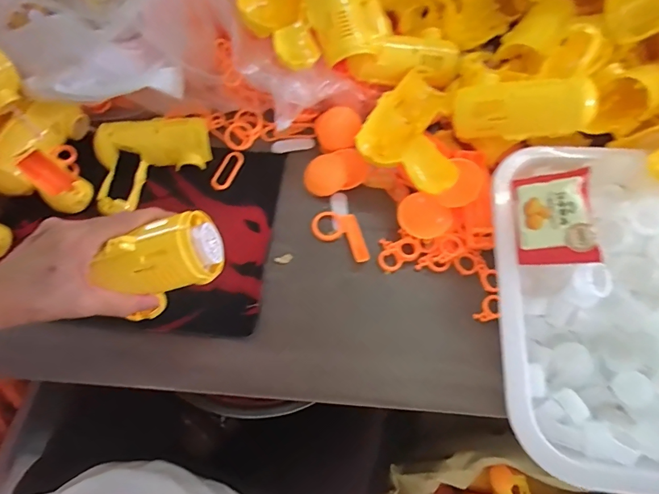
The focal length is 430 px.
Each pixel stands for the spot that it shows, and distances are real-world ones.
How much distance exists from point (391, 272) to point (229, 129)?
272 millimetres

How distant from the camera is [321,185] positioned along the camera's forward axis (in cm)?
50.1

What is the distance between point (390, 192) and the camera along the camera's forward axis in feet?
1.64

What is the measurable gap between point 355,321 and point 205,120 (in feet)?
0.98

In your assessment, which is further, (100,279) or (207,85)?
(207,85)

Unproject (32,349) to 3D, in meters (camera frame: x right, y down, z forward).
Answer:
(-0.290, 0.100, 0.421)

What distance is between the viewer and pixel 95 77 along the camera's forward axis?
468 mm

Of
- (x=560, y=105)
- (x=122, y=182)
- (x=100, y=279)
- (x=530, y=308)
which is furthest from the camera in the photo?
(x=122, y=182)

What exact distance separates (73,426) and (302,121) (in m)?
0.57

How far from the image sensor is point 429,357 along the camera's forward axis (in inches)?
17.04

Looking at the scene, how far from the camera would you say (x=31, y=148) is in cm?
49.1

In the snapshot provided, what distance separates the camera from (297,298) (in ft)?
1.50

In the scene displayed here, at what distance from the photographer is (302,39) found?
1.572 feet

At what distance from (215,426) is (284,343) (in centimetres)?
25.4

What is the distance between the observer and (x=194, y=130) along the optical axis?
1.690 ft

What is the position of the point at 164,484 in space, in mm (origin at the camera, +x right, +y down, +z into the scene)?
(-168, 243, 439)

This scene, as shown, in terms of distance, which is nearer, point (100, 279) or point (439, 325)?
point (100, 279)

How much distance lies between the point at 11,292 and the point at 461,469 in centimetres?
59.9

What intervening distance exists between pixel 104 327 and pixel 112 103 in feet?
0.86

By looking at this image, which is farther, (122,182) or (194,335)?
(122,182)

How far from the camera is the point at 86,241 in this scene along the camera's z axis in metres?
0.32

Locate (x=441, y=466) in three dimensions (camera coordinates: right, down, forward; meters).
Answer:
(0.165, 0.322, 0.632)

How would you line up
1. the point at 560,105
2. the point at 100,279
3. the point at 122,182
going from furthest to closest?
the point at 122,182 > the point at 560,105 > the point at 100,279
